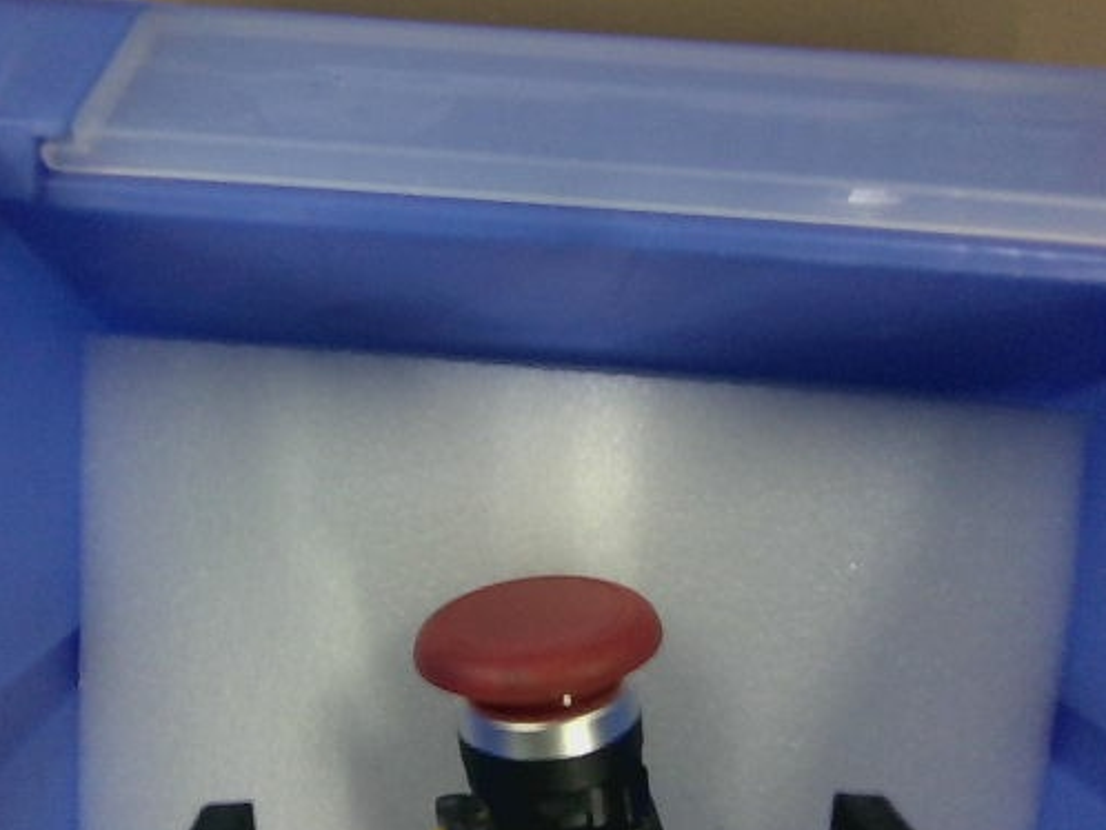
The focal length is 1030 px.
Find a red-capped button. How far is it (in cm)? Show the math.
Position in the image: (529, 646)
Edges: (416, 646), (656, 646)
Size in pixels = 656 − 416 = 240 px
Physical size ≈ 3.9 cm
Distance = focal length × physical size ÷ size in pixels = 1030 × 3.9 ÷ 240 = 16.7 cm
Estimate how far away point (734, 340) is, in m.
0.167
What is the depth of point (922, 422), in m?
0.180
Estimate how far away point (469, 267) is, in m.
0.148
